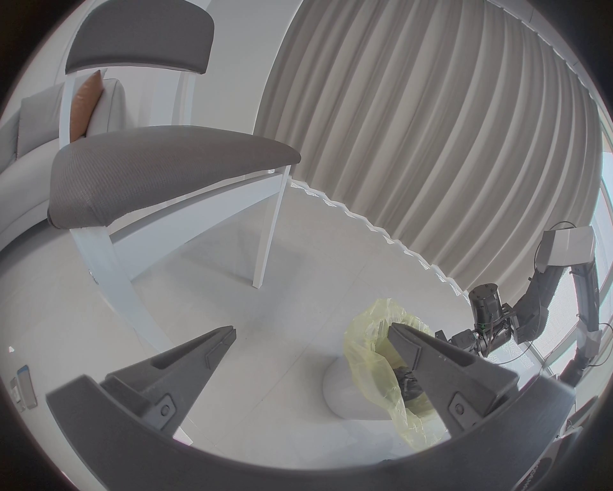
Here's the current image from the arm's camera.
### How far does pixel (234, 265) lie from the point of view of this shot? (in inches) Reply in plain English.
The distance between the lens and pixel (234, 265) is 23.6 inches.

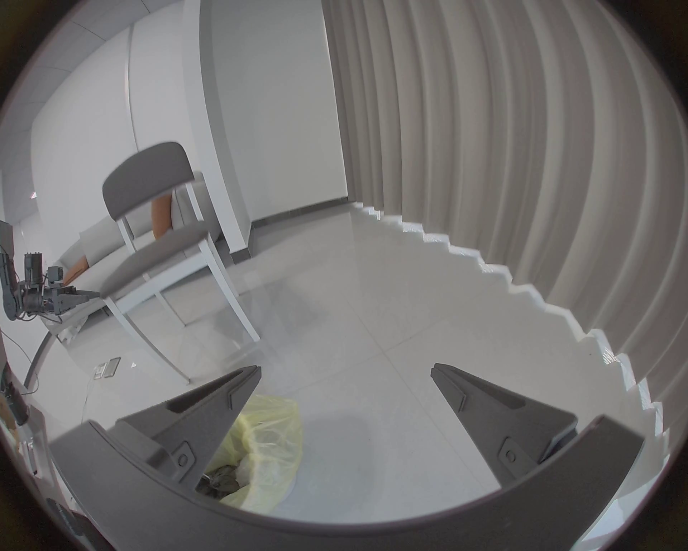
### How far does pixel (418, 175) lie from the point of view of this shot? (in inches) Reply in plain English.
The distance between the lens and pixel (418, 175) is 43.0 inches.

